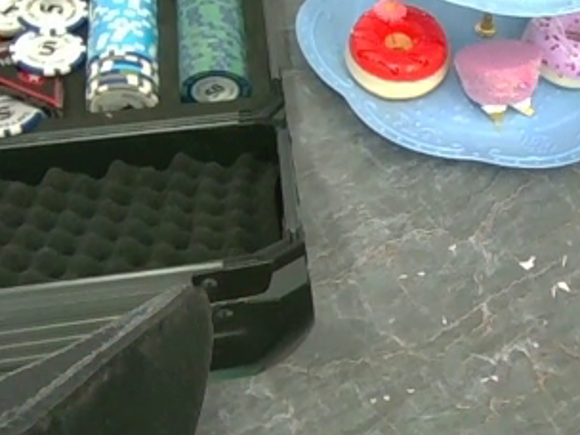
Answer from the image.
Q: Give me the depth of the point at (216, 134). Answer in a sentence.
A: The distance between the camera and the point at (216, 134) comes out to 47.3 cm.
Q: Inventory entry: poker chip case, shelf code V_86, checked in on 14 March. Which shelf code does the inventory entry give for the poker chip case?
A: The shelf code for the poker chip case is V_86.
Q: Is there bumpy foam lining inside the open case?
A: Yes, the inside of the case has bumpy dark foam.
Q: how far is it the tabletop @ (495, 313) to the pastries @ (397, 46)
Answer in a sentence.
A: The distance from the tabletop @ (495, 313) to the pastries @ (397, 46) is 18.7 cm.
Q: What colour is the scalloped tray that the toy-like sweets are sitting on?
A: The scalloped tray is light blue.
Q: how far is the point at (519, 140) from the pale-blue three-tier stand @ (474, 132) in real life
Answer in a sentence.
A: The point at (519, 140) lies at a distance from the pale-blue three-tier stand @ (474, 132) of about 3.0 cm.
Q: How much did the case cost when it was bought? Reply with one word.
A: Unknown
